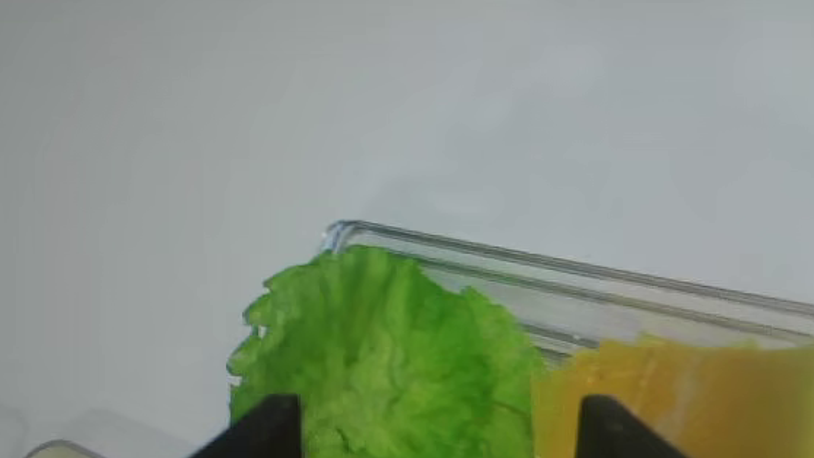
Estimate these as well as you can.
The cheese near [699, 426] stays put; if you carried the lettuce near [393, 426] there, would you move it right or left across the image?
Right
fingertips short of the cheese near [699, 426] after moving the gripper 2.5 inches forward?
Yes
